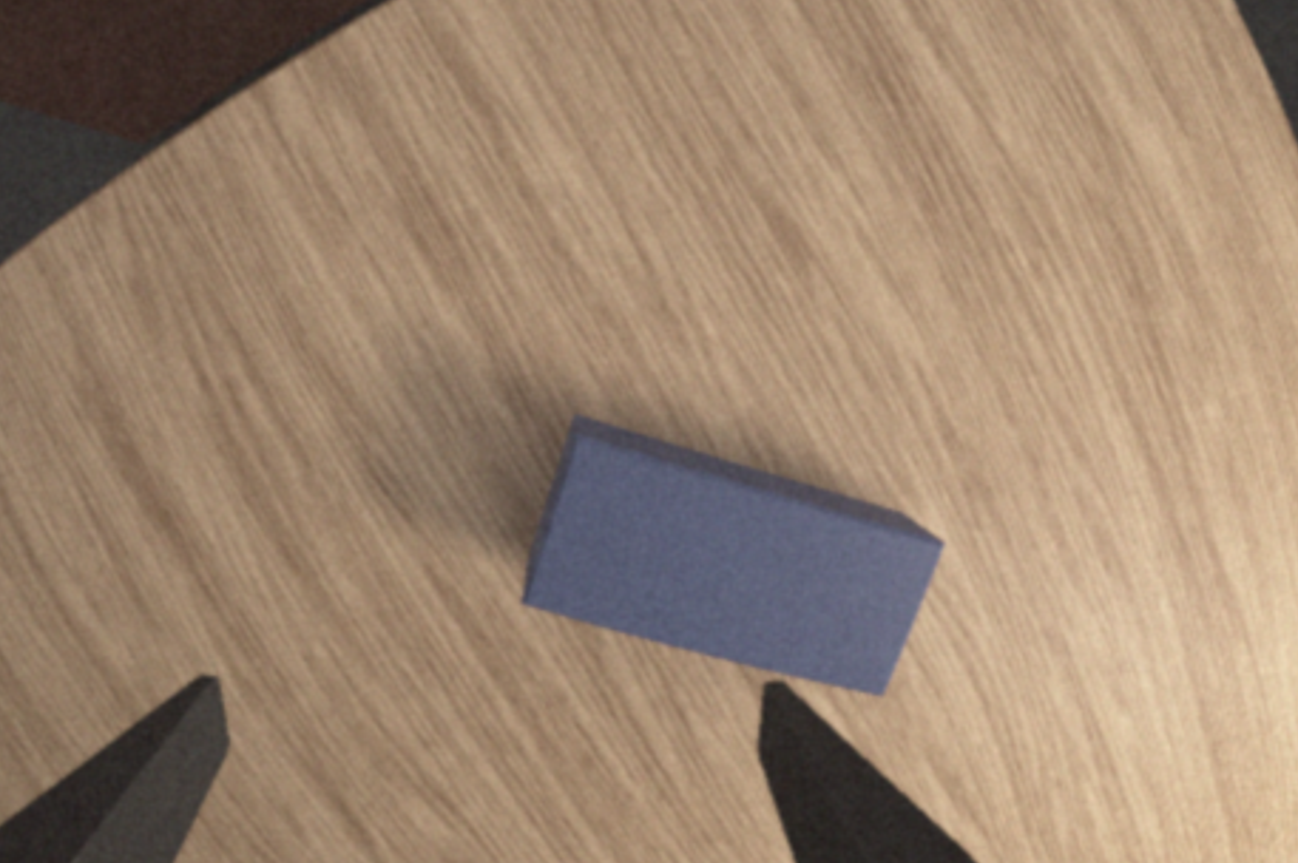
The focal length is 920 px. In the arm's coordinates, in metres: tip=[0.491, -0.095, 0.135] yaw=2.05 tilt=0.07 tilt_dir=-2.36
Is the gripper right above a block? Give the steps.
Block: at (728, 560)
Going straight down, the gripper lands at: (523, 512)
Error right in the image ≈ 0.059 m
Error up in the image ≈ -0.004 m
Image right, in the arm's axes = (cos(yaw), sin(yaw)) = (cos(2.05), sin(2.05)) = (-0.461, 0.887)
Image up, in the arm's axes = (-sin(yaw), cos(yaw)) = (-0.887, -0.461)
Move = error right × image right + error up × image up = 0.059 × (-0.461, 0.887) + (-0.004) × (-0.887, -0.461) = (-0.024, 0.054) m
New position = tip + move = (0.491, -0.095) + (-0.024, 0.054) = (0.467, -0.041) m
Length of the move = √((-0.024)² + 0.054²) = 0.059 m
Lined up (within 0.02 m)? 0.059 ≥ 0.02, so no
